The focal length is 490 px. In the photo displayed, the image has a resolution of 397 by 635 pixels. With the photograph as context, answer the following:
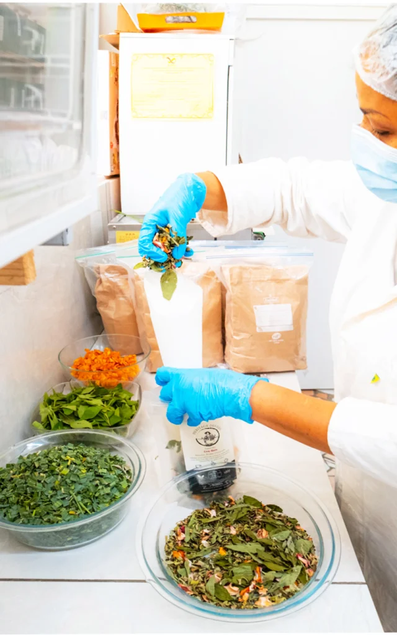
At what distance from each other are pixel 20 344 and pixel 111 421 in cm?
29

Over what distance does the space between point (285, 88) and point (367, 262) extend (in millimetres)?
1938

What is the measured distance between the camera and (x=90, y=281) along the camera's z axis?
163cm

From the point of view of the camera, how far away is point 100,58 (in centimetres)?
186

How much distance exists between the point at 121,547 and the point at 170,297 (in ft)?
1.64

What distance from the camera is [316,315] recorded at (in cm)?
296

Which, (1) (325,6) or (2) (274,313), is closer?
(2) (274,313)

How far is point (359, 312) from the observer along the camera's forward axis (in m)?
1.04

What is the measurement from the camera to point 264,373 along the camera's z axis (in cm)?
160

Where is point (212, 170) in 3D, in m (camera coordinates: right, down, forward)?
(0.04, -0.43, 1.43)

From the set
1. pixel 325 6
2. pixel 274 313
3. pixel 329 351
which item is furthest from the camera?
pixel 329 351

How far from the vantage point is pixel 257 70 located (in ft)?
8.66

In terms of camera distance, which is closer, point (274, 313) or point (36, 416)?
point (36, 416)

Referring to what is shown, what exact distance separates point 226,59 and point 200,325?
1.20m

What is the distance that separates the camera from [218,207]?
4.58 ft

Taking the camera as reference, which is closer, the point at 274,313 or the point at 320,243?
the point at 274,313

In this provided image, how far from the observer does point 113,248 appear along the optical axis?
159 cm

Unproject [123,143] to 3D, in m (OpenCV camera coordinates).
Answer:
(-0.29, -0.68, 1.90)

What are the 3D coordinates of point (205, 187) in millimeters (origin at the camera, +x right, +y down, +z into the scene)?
(19, -347, 1299)

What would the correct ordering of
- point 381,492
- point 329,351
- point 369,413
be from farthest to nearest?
point 329,351 > point 381,492 > point 369,413

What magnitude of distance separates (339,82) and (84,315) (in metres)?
1.93

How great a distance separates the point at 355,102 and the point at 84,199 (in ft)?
7.91

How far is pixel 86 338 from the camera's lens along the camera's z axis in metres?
1.52
